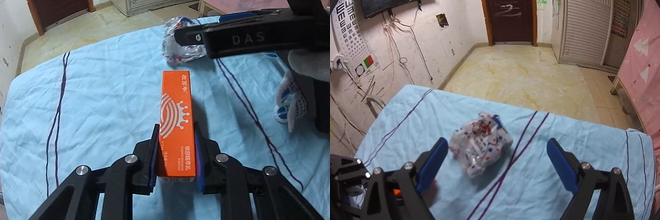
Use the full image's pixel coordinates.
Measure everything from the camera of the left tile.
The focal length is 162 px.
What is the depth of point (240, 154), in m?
0.128
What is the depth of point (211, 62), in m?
0.201
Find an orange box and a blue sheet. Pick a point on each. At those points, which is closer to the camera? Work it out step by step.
Orange box: pixel (177, 117), depth ~ 11.4 cm
Blue sheet: pixel (96, 104), depth ~ 15.3 cm
Comparison: 11.4 < 15.3
Closer to the camera: orange box
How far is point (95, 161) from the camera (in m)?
0.116
